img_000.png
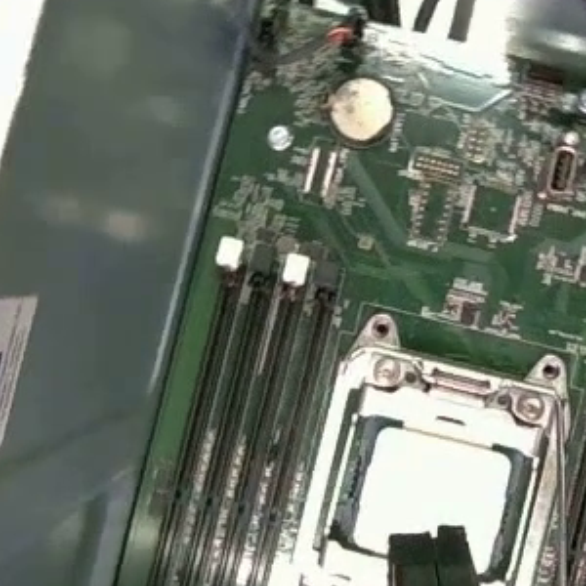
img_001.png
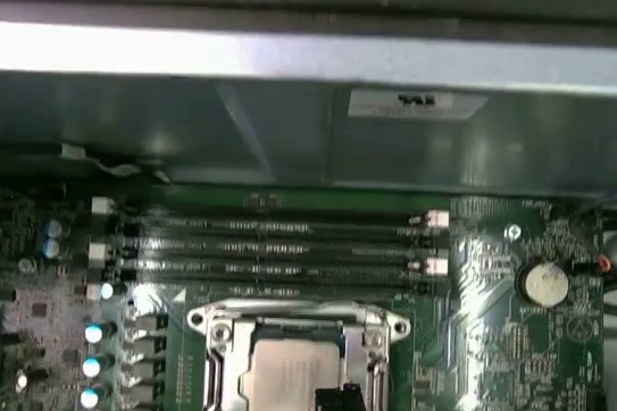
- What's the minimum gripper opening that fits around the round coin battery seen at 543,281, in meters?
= 0.023
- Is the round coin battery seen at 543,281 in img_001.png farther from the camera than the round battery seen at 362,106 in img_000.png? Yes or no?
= no
